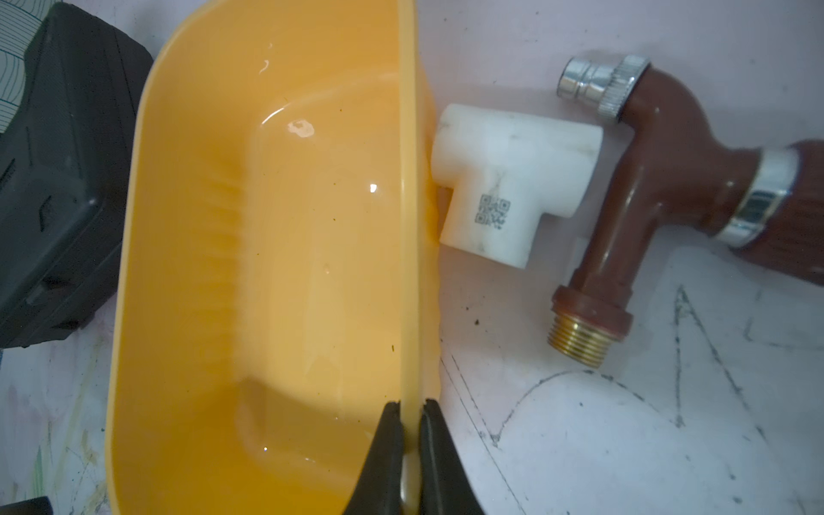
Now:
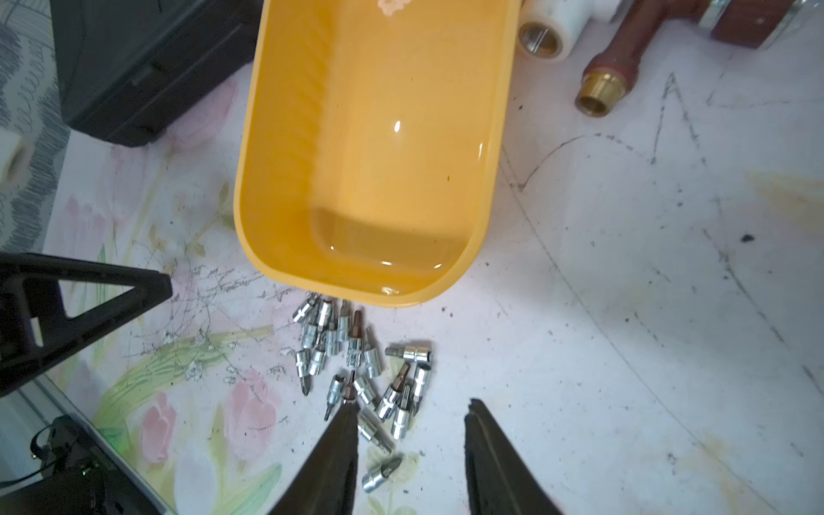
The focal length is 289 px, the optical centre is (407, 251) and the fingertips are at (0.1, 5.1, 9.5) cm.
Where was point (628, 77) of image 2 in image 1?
[616, 328]
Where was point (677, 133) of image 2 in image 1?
[708, 380]
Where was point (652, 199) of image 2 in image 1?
[690, 484]
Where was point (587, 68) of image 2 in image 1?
[554, 304]
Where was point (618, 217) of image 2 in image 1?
[642, 508]
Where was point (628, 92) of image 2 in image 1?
[622, 339]
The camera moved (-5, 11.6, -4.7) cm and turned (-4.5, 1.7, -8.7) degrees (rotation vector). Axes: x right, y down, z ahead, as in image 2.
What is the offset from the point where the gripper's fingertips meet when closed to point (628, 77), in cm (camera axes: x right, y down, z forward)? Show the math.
Same point in image 1: (616, 328)
Lens distortion: small
Corrected for the turn = (616, 328) rotated by (4.5, -1.7, 8.7) degrees = (587, 332)
Shift in y = 332 - 77 = 255 px
Pixels from centre = 332 - 251 = 81 px
Depth = (focal length × move down - pixels from centre × move ahead) / shift = (289 × 11.6 - 81 × (-4.7)) / 255 = (3352.4 - (-380.7)) / 255 = 3733.1 / 255 = 14.6 cm
Right of the camera ≈ 11.2 cm
Down from the camera ≈ -8.2 cm
Offset = (right, down, depth) - fingertips = (11.2, -8.2, 14.6) - (0.1, 5.1, 9.5) = (11.1, -13.3, 5.1) cm
Between the fingers? no
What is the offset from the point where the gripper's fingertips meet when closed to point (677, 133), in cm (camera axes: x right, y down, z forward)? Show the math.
Same point in image 1: (708, 380)
Lens distortion: small
Corrected for the turn = (708, 380) rotated by (4.5, -1.7, 8.7) degrees = (661, 391)
Shift in y = 391 - 133 = 258 px
Pixels from centre = 391 - 251 = 140 px
Depth = (focal length × move down - pixels from centre × move ahead) / shift = (289 × 11.6 - 140 × (-4.7)) / 258 = (3352.4 - (-658)) / 258 = 4010.4 / 258 = 15.5 cm
Right of the camera ≈ 14.5 cm
Down from the camera ≈ -5.9 cm
Offset = (right, down, depth) - fingertips = (14.5, -5.9, 15.5) - (0.1, 5.1, 9.5) = (14.4, -11.0, 6.0) cm
Between the fingers? no
